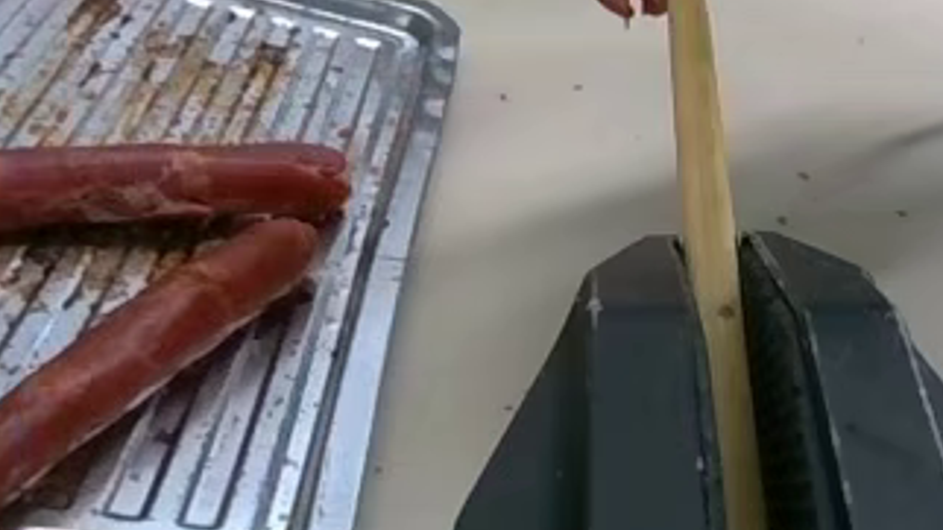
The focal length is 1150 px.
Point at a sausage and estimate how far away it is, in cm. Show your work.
Position in the image: (215, 294)
Endpoints: (97, 326), (148, 394)
Size in the image = sqrt((148 - 97)**2 + (394 - 326)**2) = 85 px
True size ~ 1.5 cm
Depth = focal length * true size / size in the image = 1150 * 1.5 / 85 = 20.3 cm
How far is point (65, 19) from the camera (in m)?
0.317
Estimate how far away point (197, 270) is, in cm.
22.3
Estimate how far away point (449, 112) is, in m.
0.342
